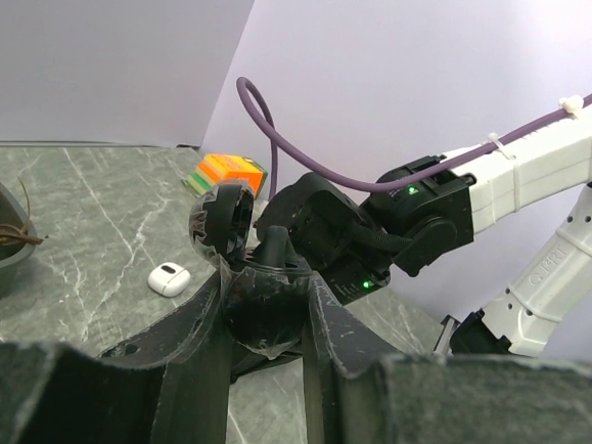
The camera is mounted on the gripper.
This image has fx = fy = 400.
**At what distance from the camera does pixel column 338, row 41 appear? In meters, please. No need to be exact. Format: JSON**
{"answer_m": 0.82}

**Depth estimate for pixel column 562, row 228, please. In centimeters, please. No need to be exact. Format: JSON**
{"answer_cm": 42}

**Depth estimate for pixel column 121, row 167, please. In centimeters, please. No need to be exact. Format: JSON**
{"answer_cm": 74}

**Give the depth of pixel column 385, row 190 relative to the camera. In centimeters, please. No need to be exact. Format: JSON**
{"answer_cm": 33}

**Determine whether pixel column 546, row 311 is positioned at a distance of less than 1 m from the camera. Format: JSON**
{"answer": true}

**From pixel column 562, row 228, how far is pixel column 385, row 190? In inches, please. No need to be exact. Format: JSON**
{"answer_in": 9}

